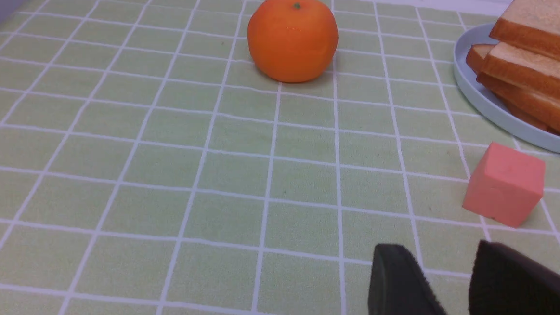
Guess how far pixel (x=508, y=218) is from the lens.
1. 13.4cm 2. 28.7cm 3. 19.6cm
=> 2. 28.7cm
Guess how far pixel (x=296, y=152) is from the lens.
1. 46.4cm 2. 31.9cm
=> 2. 31.9cm
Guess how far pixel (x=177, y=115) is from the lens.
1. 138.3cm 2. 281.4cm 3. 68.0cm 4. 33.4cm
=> 4. 33.4cm
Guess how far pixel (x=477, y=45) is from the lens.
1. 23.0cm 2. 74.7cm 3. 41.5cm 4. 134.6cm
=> 3. 41.5cm
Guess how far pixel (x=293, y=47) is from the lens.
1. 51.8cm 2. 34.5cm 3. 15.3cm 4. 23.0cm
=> 2. 34.5cm
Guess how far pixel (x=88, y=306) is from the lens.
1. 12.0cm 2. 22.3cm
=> 2. 22.3cm
